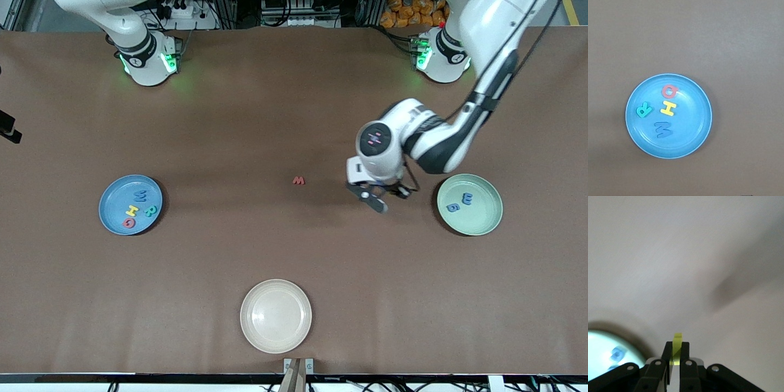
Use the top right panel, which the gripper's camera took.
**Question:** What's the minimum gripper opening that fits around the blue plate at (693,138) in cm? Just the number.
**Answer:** 19.9

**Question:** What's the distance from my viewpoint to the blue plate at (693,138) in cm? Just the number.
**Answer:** 61.6

